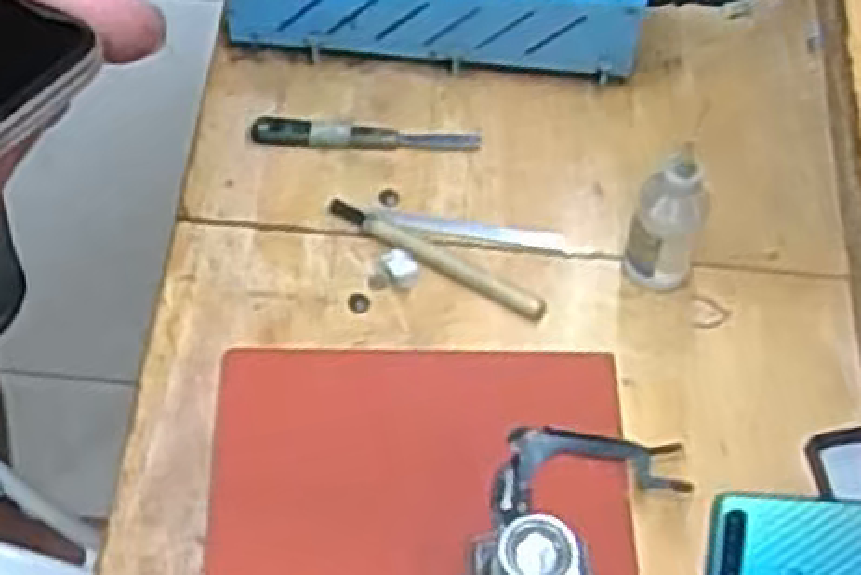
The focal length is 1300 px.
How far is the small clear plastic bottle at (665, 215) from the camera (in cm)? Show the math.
Opposite edges: (685, 155), (648, 290)
Actual span: about 7.1 cm
Span in pixels = sqrt((685 - 648)^2 + (290 - 155)^2) = 140 px
Distance from the camera = focal length * actual span / span in pixels = 1300 * 7.1 / 140 = 65.9 cm
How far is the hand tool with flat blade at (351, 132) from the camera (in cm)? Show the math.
Opposite edges: (249, 131), (480, 143)
Actual span: about 13.7 cm
Span in pixels = sqrt((480 - 249)^2 + (143 - 131)^2) = 231 px
Distance from the camera = focal length * actual span / span in pixels = 1300 * 13.7 / 231 = 77.1 cm
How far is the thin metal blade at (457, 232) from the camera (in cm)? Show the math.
Opposite edges: (369, 213), (565, 239)
Actual span: about 11.1 cm
Span in pixels = sqrt((565 - 369)^2 + (239 - 213)^2) = 198 px
Distance from the camera = focal length * actual span / span in pixels = 1300 * 11.1 / 198 = 72.9 cm
